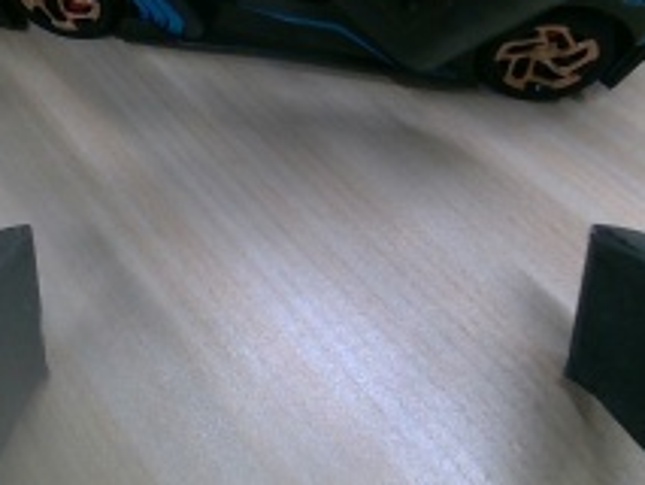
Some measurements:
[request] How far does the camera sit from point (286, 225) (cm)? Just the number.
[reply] 11.3
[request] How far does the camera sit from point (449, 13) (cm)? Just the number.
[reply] 8.8
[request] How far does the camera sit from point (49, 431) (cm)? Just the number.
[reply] 9.4
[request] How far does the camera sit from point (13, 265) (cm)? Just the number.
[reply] 7.4
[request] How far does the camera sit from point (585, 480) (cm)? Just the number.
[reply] 9.9
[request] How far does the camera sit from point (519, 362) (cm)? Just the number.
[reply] 10.6
